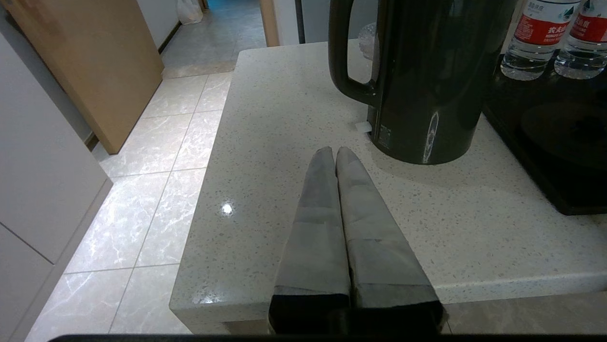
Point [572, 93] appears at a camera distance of 0.487 metres.
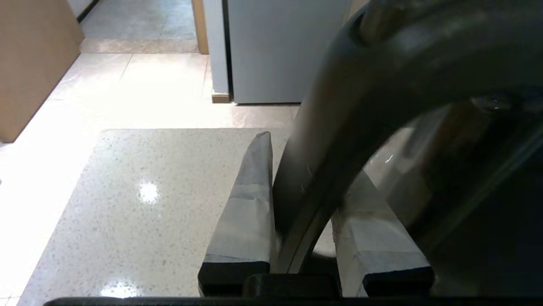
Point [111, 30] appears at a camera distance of 2.760 metres.
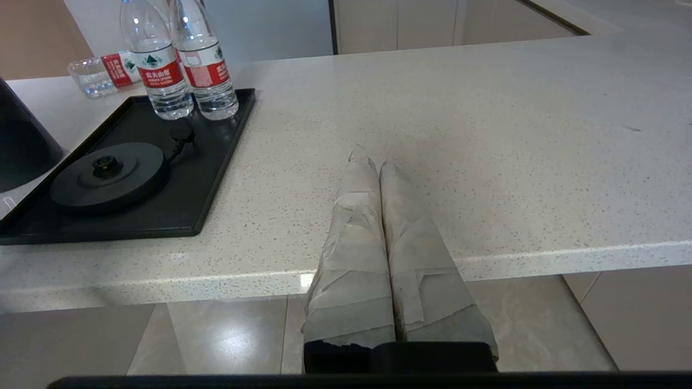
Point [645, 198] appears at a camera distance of 0.395 metres.
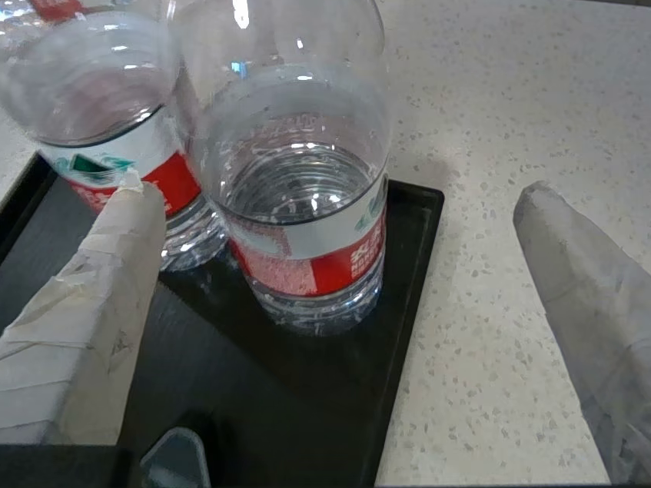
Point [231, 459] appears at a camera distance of 0.222 metres.
